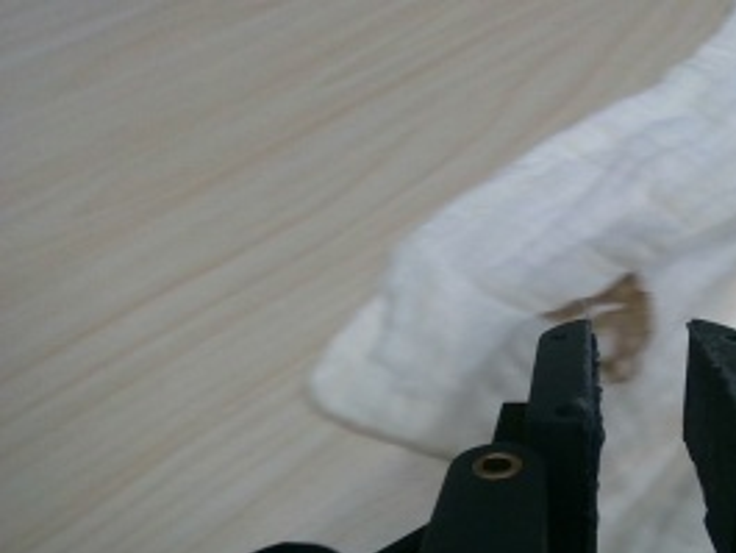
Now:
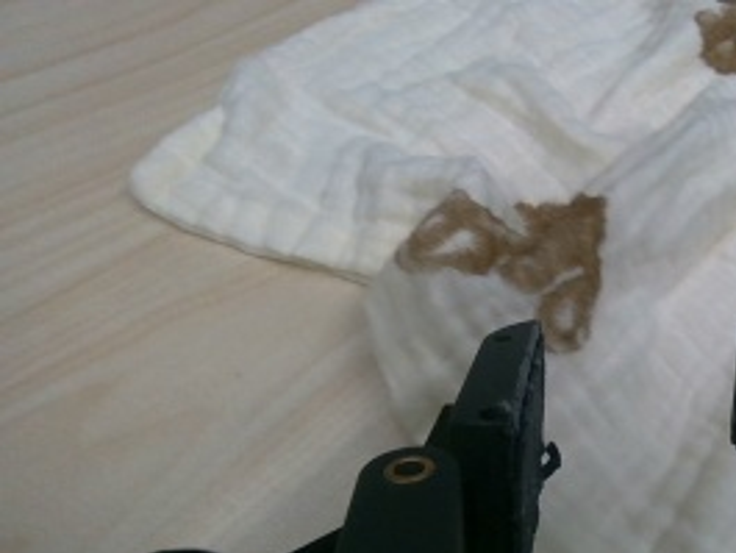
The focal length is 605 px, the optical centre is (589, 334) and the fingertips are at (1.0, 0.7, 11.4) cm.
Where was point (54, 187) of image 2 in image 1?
[241, 393]
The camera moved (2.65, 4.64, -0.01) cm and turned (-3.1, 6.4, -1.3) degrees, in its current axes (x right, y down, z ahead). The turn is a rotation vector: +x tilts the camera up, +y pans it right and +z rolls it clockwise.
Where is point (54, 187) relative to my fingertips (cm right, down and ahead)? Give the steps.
In image 1: (241, 393)
Lens distortion: small
Without the rotation = (241, 393) rotated by (3.1, -6.4, 1.3) degrees = (145, 354)
Disparity in y = 354 - 187 = 167 px
Pixels from centre = 354 - 334 = 20 px
Depth = (focal length × move down - pixels from centre × move ahead) / disparity = (605 × 4.64 - 20 × (-0.01)) / 167 = (2807.2 - (-0.2)) / 167 = 2807.4 / 167 = 16.8 cm
Right of the camera = (x - centre x) × depth / focal length = (54 - 589) × 16.8 / 605 = -14.9 cm
Down from the camera = (y - centre y) × depth / focal length = (187 - 334) × 16.8 / 605 = -4.1 cm
Offset = (right, down, depth) - fingertips = (-14.9, -4.1, 16.8) - (1.0, 0.7, 11.4) = (-15.9, -4.8, 5.4) cm
If I closed now, would that point be between the fingertips? no
